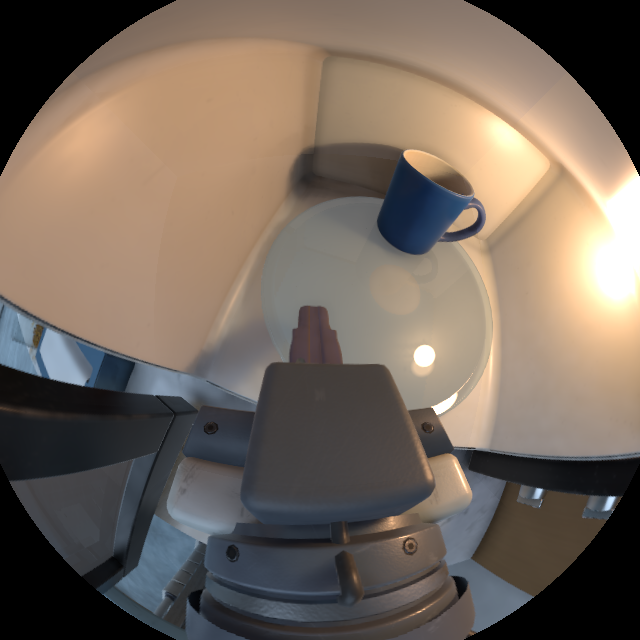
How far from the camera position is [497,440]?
0.461 ft

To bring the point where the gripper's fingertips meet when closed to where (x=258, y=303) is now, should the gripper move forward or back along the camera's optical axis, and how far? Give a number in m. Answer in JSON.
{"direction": "forward", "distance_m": 0.024}

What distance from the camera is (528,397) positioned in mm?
124

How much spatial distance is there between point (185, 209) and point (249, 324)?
0.116 m

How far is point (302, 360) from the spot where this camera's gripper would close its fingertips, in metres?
0.116

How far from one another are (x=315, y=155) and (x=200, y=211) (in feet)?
0.683

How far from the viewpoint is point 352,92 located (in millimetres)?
130

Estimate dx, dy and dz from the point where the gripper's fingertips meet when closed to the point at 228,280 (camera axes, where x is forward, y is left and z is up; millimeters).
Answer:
(6, 76, 32)

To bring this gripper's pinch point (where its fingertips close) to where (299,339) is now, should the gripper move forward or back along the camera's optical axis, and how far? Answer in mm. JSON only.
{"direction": "back", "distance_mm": 50}

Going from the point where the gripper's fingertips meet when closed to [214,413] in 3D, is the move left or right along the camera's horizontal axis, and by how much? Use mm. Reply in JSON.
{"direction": "left", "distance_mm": 27}

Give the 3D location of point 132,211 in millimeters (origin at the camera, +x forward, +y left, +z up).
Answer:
(57, 81, 47)

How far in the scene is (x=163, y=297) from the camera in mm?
99

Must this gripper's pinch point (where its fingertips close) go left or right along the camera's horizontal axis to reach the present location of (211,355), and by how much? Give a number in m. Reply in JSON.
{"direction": "left", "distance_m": 0.091}

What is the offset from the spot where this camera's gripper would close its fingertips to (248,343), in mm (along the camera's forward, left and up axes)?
(11, 58, -24)

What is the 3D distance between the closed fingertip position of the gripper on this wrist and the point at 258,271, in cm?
8.1

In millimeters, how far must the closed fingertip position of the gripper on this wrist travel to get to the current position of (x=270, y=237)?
112

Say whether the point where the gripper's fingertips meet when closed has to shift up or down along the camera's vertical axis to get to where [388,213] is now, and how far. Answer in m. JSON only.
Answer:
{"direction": "up", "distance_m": 0.106}

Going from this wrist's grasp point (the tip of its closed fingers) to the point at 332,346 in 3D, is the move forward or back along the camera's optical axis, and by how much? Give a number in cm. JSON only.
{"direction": "back", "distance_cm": 5.4}

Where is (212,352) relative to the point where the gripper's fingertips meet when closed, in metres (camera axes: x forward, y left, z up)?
(0.002, 0.090, -0.033)

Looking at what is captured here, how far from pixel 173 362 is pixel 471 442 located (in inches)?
11.39
